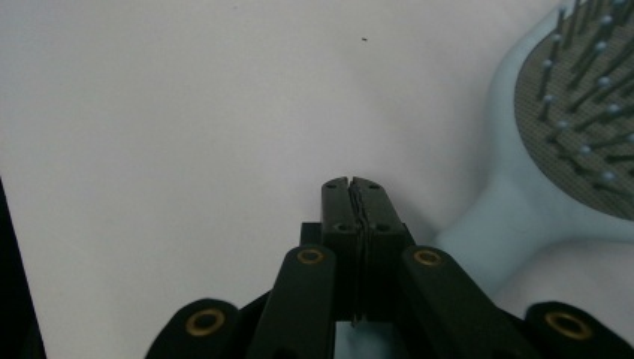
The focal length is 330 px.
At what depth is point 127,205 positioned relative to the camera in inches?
5.32

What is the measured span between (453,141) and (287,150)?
0.061m

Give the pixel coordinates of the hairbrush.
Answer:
[539,172]

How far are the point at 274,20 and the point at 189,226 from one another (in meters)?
0.095

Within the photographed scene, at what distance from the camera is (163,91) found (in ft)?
0.477

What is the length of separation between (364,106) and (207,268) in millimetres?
85

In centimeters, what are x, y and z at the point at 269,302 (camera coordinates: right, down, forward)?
(-0.8, 2.1, 5.5)

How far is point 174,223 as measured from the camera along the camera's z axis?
12.9cm

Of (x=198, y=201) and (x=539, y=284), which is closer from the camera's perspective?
(x=539, y=284)

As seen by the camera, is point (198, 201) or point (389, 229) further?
point (198, 201)

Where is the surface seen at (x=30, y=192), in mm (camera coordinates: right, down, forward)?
(-130, 6, 147)

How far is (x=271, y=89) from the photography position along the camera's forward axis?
0.442 feet

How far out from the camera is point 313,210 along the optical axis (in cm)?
11.9

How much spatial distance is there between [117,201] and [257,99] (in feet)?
0.241

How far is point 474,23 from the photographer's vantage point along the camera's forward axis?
12.4cm

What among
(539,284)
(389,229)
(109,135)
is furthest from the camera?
(109,135)

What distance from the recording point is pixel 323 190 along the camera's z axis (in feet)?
0.306

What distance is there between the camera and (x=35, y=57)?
16.6 cm
